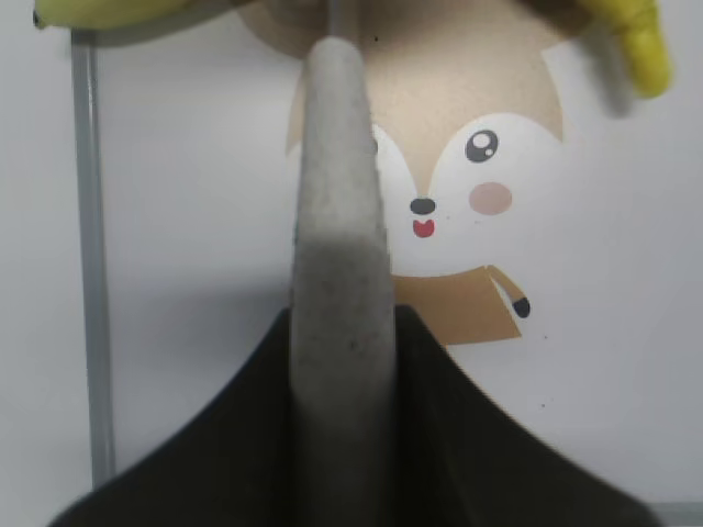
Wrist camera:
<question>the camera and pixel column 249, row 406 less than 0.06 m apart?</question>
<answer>nope</answer>
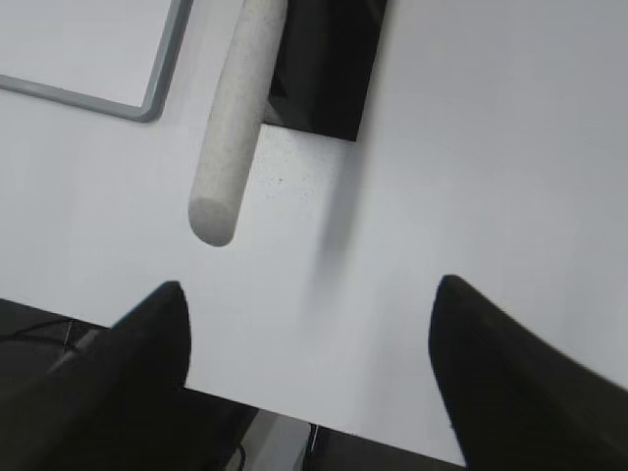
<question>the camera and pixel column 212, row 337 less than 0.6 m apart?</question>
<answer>yep</answer>
